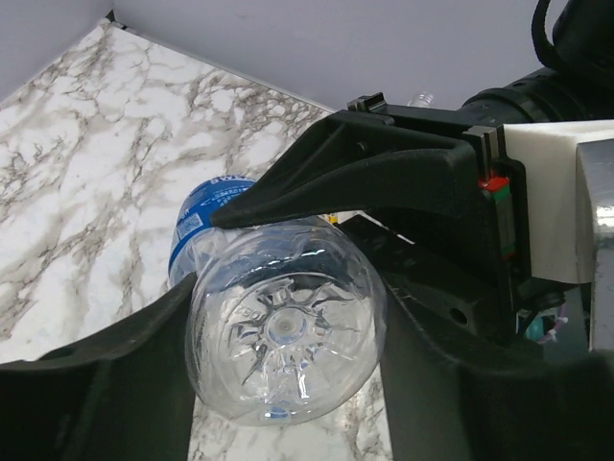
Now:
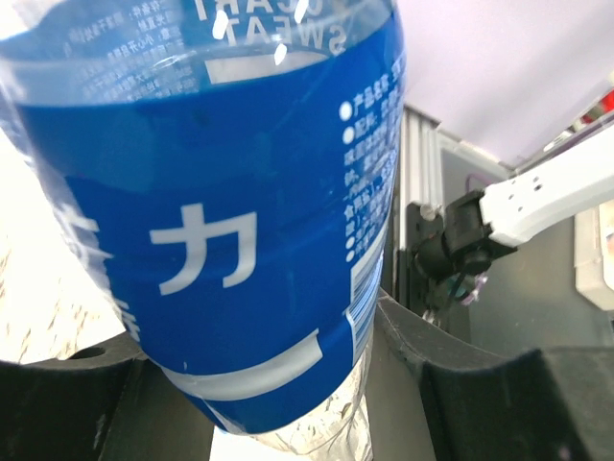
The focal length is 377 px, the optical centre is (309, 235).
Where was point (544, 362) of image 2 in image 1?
on the gripper
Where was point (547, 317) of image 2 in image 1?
out of view
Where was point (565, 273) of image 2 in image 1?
out of view
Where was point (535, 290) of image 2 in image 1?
out of view
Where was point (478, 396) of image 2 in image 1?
on the gripper
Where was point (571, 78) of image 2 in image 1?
out of view
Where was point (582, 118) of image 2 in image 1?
out of view
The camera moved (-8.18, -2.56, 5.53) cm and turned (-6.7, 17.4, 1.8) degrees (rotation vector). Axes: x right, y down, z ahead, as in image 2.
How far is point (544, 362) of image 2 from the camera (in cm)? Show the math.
In image 1: it moves with the camera, so can't triangulate
Estimated depth ~ 3.3 cm
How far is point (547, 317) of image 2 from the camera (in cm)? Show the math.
In image 1: out of view, so can't triangulate
Estimated depth ~ 64.2 cm
